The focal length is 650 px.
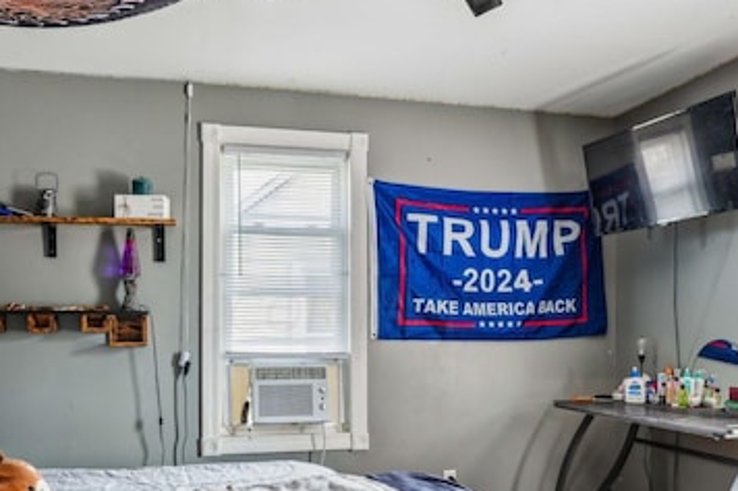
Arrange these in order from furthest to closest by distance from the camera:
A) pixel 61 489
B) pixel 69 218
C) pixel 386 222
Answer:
1. pixel 386 222
2. pixel 69 218
3. pixel 61 489

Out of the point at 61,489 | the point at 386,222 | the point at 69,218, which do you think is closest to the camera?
the point at 61,489

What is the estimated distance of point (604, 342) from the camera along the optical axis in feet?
13.3

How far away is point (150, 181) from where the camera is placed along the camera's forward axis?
3330 mm

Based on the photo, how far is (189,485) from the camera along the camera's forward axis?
7.50ft

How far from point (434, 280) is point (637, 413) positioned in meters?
1.24

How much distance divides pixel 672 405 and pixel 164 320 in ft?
8.56

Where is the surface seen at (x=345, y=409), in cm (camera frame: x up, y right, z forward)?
(-91, -13, 352)

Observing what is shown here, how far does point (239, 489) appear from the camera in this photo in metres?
2.15

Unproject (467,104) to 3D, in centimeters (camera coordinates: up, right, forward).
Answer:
(80, 56, 396)

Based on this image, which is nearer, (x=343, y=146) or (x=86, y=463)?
(x=86, y=463)

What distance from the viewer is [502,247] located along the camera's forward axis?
388 centimetres

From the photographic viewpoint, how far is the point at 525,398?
12.6 ft

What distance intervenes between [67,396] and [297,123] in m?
1.88

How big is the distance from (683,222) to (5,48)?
11.5 ft

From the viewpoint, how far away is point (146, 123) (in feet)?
11.2

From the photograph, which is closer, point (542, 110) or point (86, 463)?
point (86, 463)

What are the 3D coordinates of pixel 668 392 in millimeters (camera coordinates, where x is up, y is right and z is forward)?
(-760, 1518, 3381)

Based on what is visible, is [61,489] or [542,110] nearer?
[61,489]

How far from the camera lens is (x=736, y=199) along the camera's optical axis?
2.98 m

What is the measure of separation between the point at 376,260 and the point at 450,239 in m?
0.46

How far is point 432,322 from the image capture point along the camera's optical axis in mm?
3712

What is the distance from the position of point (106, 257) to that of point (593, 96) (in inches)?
111
